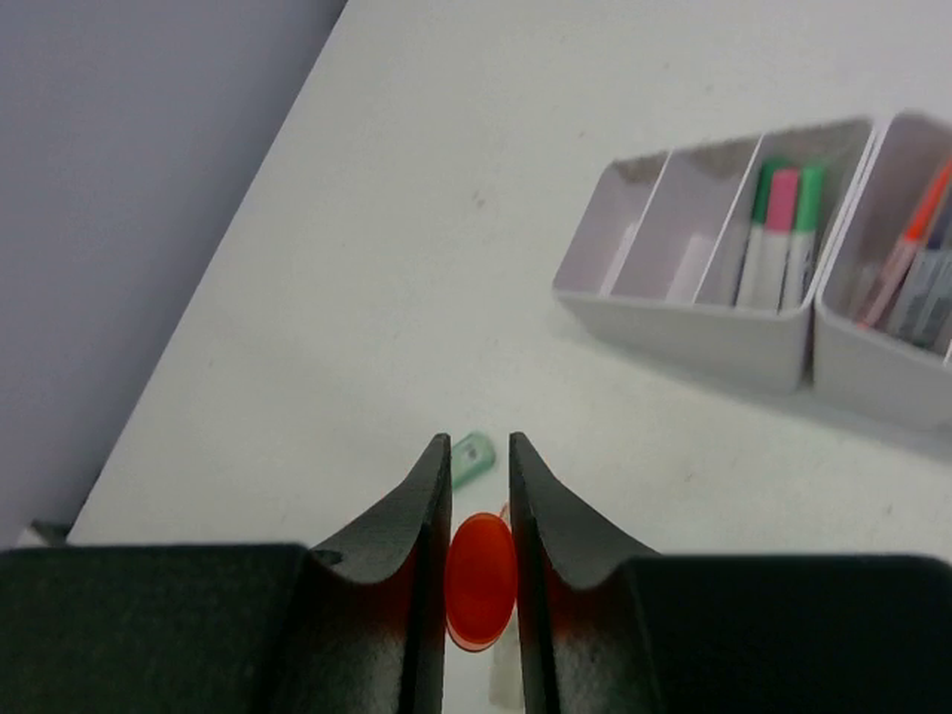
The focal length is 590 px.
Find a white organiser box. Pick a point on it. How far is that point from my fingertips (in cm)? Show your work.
Where the fingertips would meet: at (482, 436), depth ≈ 14.9 cm
White organiser box: at (649, 268), depth ≈ 35.7 cm
Ahead = object depth − fingertip depth = 35.7 − 14.9 = 20.8 cm
Right of the fingertips ≈ 10.0 cm
Down from the fingertips ≈ -7.7 cm
Total distance = √(ahead² + right² + down²) = √(20.8² + 10.0² + (-7.7)²) = 24.3 cm
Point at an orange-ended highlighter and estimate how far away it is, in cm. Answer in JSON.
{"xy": [894, 271], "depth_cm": 26.3}
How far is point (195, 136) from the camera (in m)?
0.634
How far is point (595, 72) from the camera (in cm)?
50.9
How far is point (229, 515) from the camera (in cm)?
51.0
